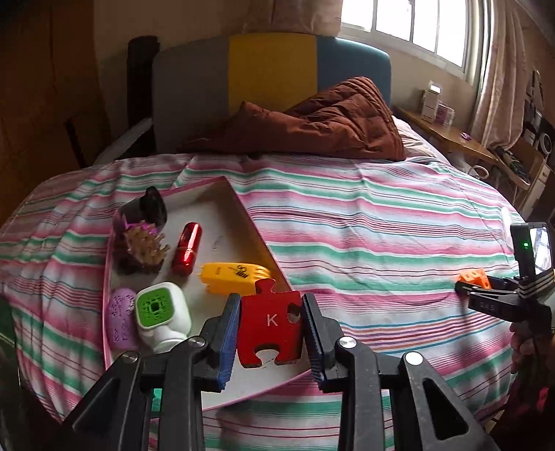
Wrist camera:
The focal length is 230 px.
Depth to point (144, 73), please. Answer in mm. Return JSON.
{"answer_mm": 787}

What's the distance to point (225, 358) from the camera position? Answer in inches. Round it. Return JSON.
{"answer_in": 3}

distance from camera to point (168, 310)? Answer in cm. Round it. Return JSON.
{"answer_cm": 17}

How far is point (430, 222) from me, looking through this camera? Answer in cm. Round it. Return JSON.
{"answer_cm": 35}

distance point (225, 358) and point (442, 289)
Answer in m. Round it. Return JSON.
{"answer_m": 0.30}

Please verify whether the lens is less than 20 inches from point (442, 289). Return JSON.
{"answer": true}

